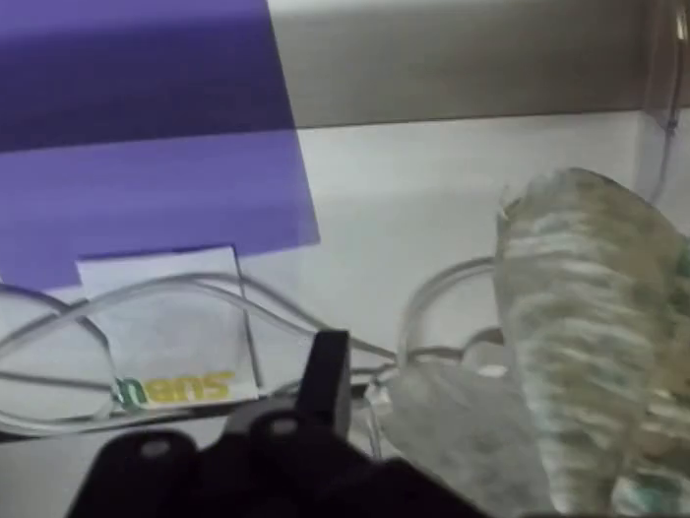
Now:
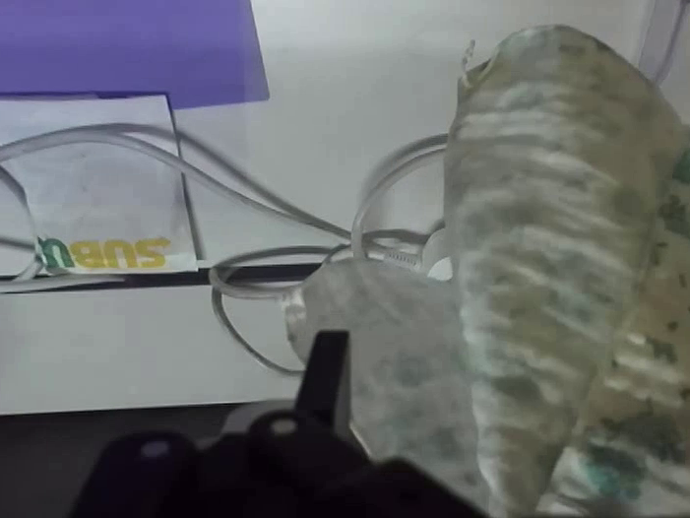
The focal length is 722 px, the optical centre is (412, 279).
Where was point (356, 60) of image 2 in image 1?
[394, 204]
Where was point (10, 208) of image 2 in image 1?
[94, 354]
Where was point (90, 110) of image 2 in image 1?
[167, 264]
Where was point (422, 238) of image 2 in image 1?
[458, 353]
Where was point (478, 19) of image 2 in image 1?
[496, 162]
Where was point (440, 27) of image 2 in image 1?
[464, 171]
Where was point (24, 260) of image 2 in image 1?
[101, 400]
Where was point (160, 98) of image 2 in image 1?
[227, 249]
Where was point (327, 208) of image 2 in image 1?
[372, 333]
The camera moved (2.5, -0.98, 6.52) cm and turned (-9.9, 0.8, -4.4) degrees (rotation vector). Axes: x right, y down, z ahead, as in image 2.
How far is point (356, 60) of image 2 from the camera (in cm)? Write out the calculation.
Match in image 1: (394, 204)
Lens distortion: small
With the camera's turn undone = (394, 204) rotated by (9.9, -0.8, 4.4) degrees = (394, 73)
Disparity in x = 394 - 356 = 38 px
Pixels from centre = 394 - 412 = -18 px
Depth = (focal length * move right - pixels from centre * move ahead) / disparity = (722 * 2.5 - (-18) * 6.52) / 38 = (1805 - (-117.36)) / 38 = 1922.36 / 38 = 50.6 cm
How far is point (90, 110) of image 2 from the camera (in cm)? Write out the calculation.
Match in image 1: (167, 264)
Lens distortion: small
With the camera's turn undone = (167, 264) rotated by (9.9, -0.8, 4.4) degrees = (157, 117)
Disparity in x = 157 - 90 = 67 px
Pixels from centre = 157 - 412 = -255 px
Depth = (focal length * move right - pixels from centre * move ahead) / disparity = (722 * 2.5 - (-255) * 6.52) / 67 = (1805 - (-1662.6)) / 67 = 3467.6 / 67 = 51.8 cm
